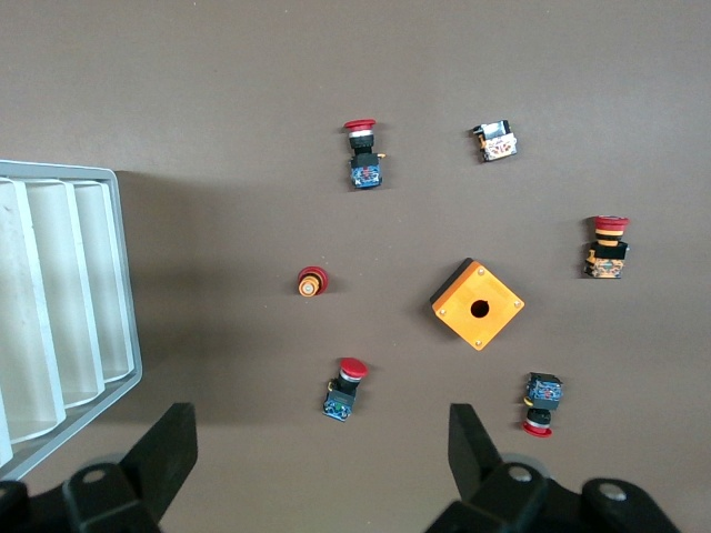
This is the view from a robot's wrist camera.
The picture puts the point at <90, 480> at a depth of 10.1 centimeters.
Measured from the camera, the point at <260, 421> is 60.6 centimeters away.
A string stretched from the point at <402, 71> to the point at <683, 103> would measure 33.6 centimeters.
